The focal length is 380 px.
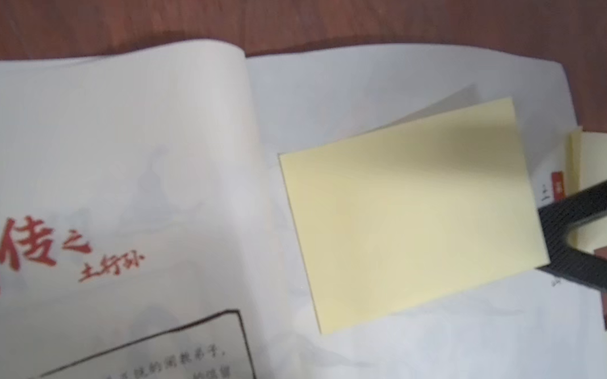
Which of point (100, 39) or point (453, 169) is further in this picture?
point (453, 169)

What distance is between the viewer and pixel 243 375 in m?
0.095

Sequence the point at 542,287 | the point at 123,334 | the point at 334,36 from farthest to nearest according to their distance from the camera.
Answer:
the point at 542,287, the point at 334,36, the point at 123,334

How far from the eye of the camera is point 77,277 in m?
0.083

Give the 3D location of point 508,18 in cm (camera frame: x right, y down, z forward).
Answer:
(8.6, -6.7, 17.3)

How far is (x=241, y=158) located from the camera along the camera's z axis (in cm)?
10.2

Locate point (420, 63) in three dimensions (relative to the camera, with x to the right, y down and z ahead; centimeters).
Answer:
(4.1, -4.1, 14.2)

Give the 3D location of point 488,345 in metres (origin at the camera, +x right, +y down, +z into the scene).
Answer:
(0.070, 0.056, 0.142)

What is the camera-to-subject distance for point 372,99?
0.129 metres

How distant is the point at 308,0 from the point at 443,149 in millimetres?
64

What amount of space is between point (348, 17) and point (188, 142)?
0.070 metres

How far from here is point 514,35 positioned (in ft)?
0.572

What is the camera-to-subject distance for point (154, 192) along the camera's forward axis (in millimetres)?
92

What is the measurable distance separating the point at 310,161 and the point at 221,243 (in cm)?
3.6

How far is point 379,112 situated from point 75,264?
0.097 m

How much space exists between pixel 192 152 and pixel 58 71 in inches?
1.32

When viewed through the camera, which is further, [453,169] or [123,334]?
[453,169]

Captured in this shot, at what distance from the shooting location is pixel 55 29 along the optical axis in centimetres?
9.4

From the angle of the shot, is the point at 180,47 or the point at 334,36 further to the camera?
the point at 334,36

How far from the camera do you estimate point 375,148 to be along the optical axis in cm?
12.5

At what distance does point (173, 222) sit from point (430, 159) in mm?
86

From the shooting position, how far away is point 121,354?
84 mm

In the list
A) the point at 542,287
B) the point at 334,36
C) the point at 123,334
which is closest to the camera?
the point at 123,334
